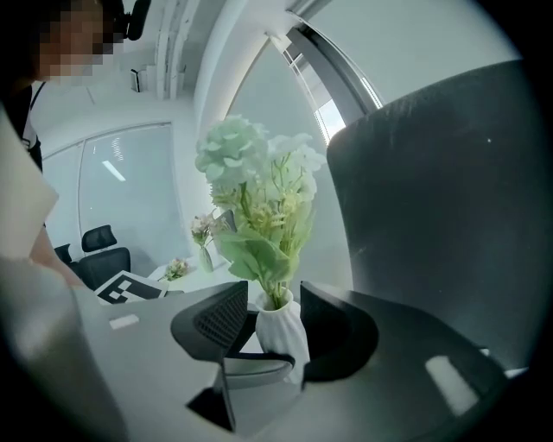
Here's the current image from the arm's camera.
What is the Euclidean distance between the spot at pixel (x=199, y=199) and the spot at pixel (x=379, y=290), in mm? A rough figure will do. Approximately 1439 millimetres.
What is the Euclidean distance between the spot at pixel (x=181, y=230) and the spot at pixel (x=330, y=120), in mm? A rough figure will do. Approximately 1419 millimetres.
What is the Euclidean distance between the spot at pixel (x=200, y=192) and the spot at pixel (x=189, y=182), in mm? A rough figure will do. Approximately 156 millimetres.
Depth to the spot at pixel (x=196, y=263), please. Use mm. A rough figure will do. Approximately 719 millimetres.
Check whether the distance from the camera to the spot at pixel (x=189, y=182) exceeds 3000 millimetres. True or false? False.
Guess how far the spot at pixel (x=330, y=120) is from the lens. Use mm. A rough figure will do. Approximately 322 millimetres.
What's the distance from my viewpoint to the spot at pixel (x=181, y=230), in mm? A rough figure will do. Approximately 1122 millimetres.
